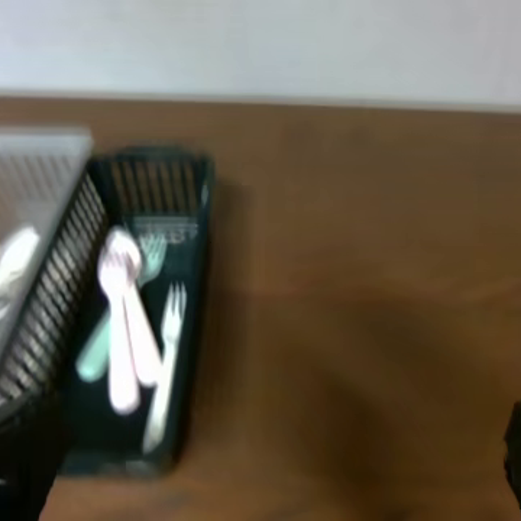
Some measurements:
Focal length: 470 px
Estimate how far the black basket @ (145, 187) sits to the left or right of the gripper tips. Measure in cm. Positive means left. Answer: 14.3
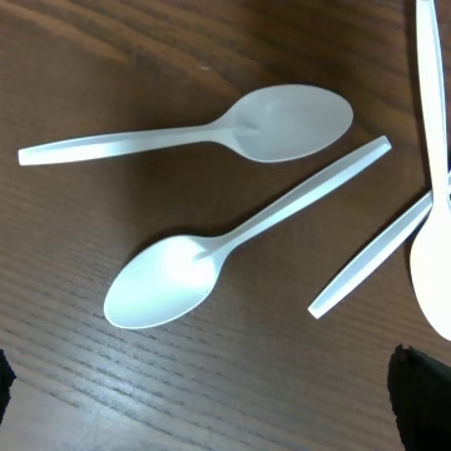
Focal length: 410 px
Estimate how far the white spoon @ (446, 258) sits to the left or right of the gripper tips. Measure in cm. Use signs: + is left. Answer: -13.0
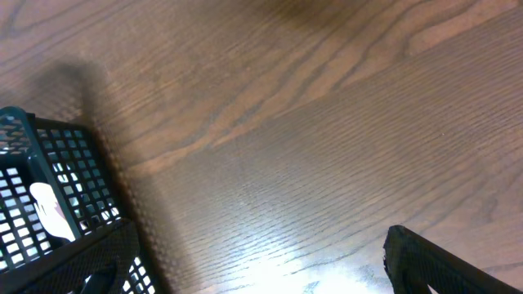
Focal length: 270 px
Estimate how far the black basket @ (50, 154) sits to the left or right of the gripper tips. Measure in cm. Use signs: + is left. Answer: 20.0
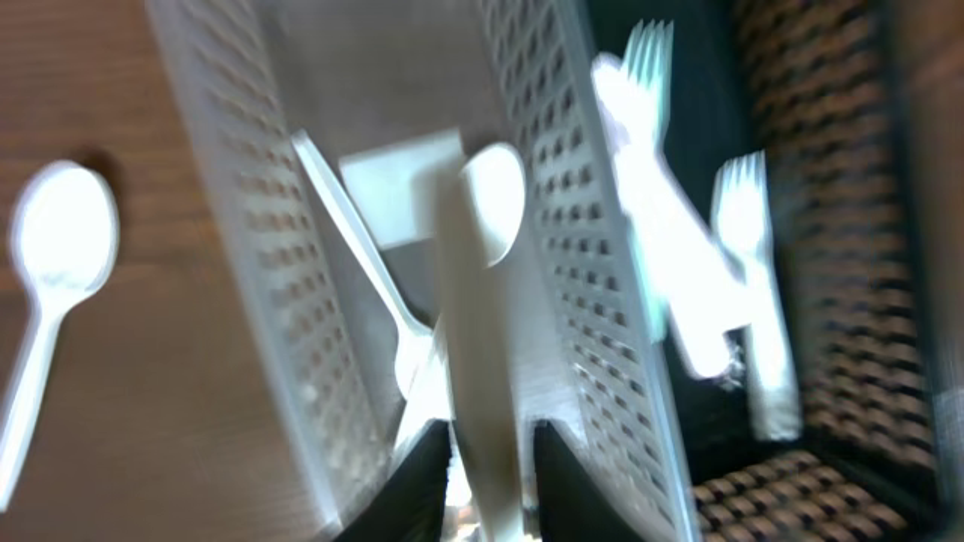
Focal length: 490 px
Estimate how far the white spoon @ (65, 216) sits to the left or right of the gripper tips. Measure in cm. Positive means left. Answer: 18.3
